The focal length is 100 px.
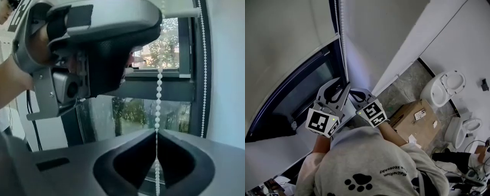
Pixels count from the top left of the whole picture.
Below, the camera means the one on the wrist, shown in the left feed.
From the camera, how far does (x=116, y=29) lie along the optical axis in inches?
3.35

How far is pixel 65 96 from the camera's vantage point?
126mm

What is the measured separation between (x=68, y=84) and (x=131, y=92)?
0.813 ft

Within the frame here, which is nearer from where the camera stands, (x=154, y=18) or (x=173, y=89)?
(x=154, y=18)

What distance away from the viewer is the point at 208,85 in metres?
0.169

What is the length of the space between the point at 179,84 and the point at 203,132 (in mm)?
157

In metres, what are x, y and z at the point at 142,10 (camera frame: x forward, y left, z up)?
(0.076, -0.013, 0.087)

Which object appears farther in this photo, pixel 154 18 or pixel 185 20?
pixel 185 20

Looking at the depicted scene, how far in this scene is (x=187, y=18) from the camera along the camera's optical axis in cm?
18.1

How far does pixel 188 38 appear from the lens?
19.5 cm

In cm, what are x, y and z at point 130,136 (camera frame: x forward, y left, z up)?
(7.8, -0.5, -3.0)

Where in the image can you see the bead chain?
(158,85)

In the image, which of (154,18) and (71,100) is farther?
(71,100)

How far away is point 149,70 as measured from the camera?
0.294m

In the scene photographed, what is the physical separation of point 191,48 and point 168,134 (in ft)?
0.823

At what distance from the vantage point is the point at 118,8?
2.96 inches

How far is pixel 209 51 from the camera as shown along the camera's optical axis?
0.150 metres

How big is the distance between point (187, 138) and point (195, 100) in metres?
0.232
